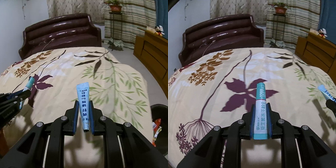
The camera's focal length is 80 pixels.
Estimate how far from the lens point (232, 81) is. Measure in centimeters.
20.7 centimetres, roughly.
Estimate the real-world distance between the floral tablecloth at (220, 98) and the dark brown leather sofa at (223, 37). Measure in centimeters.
The distance is about 189.6 centimetres.
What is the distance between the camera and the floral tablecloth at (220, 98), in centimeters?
Looks like 17.2 centimetres.
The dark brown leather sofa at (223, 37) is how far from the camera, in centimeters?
Estimated at 156.4 centimetres.
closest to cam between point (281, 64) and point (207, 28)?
Point (281, 64), I think.
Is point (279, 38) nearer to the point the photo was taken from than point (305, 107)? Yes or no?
No.
